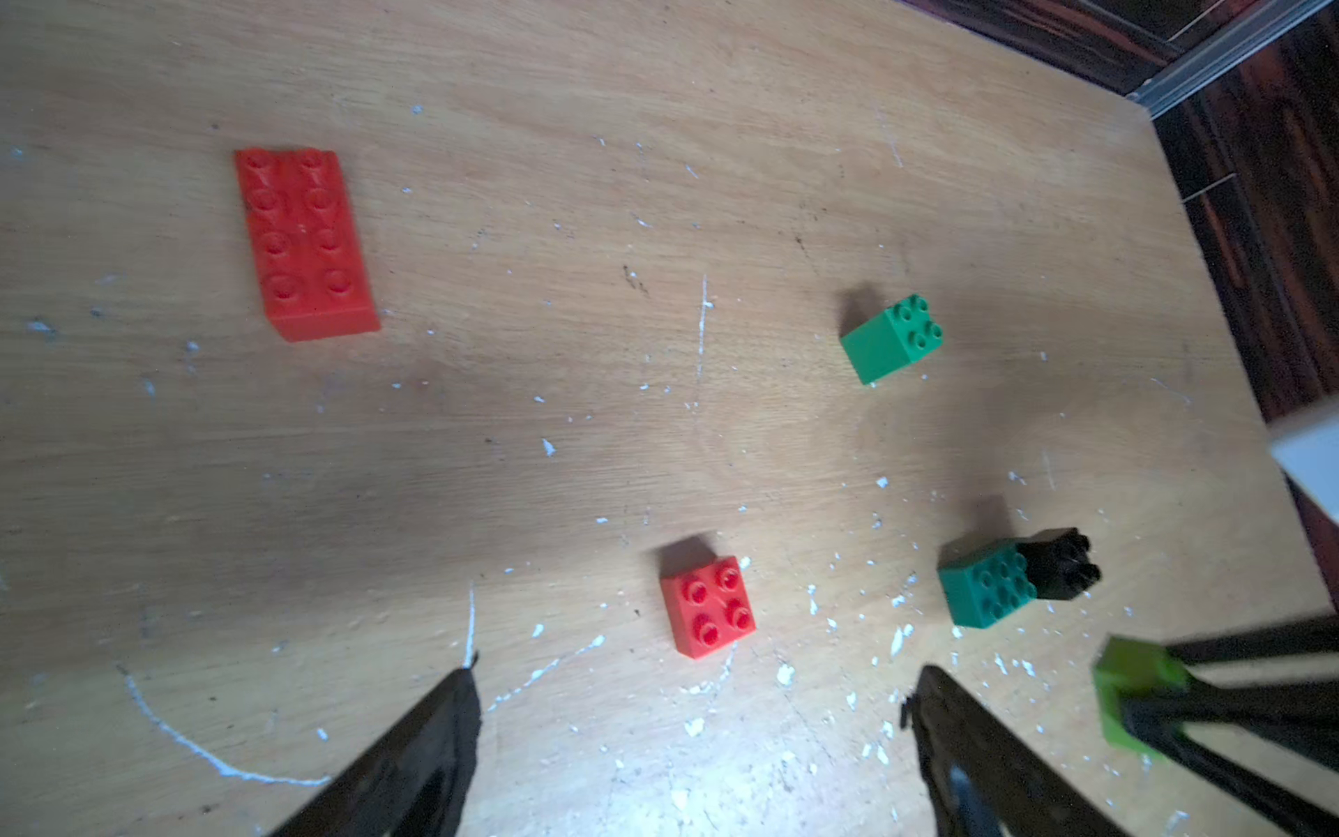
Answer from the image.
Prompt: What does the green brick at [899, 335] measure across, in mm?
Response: 31

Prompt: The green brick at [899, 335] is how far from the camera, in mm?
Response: 261

